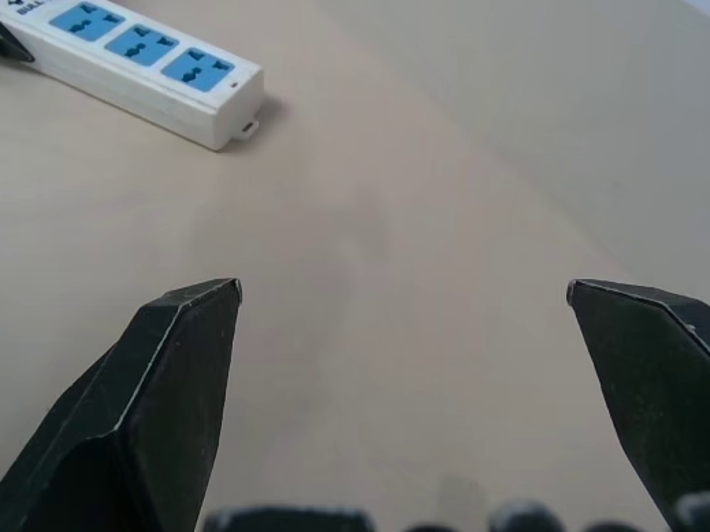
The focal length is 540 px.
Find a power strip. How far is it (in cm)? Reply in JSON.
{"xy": [185, 84], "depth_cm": 32.4}
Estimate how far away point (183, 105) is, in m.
0.32
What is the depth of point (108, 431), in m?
0.06
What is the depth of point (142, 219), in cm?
30.2
